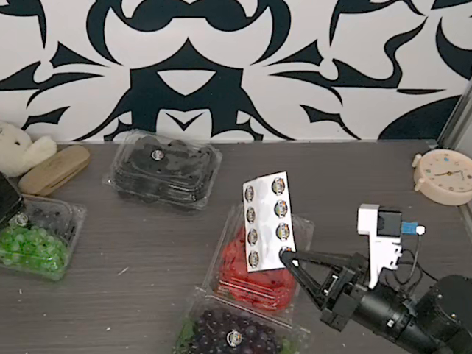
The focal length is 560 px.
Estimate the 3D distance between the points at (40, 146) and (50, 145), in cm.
2.1
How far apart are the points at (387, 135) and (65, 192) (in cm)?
73.1
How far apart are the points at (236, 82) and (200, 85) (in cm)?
7.5
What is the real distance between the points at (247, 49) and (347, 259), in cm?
57.2
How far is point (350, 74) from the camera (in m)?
1.142
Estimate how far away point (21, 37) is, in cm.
107.4
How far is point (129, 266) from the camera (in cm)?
103.0
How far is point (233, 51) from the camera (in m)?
1.098
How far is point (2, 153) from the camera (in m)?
1.107
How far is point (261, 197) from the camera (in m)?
0.722
